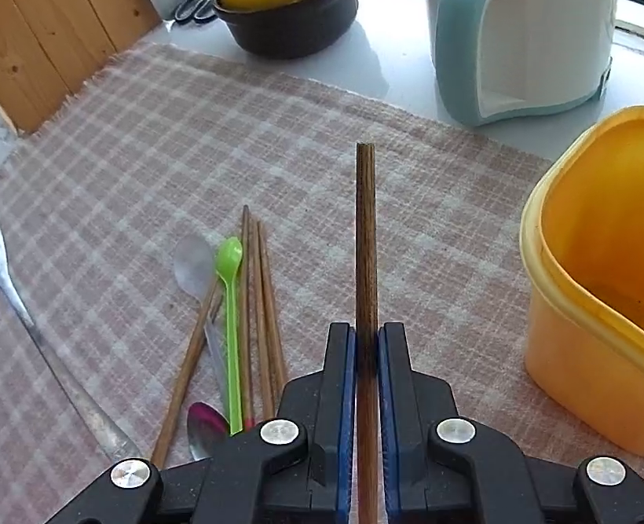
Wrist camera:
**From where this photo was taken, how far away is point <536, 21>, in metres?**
0.284 m

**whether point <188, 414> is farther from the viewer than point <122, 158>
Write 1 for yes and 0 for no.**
0

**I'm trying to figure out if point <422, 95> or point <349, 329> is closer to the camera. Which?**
point <349, 329>

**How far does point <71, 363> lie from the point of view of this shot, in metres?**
0.357 m

